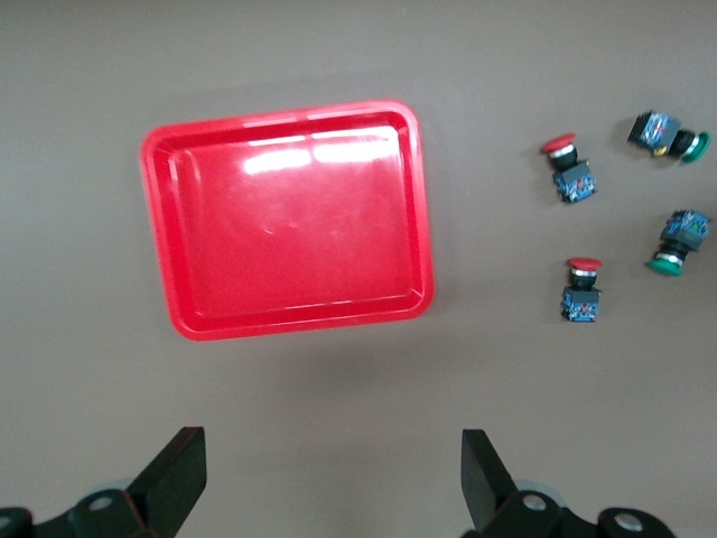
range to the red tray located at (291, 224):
548mm.
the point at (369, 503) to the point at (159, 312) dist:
389mm.
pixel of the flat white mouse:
No flat white mouse in view.
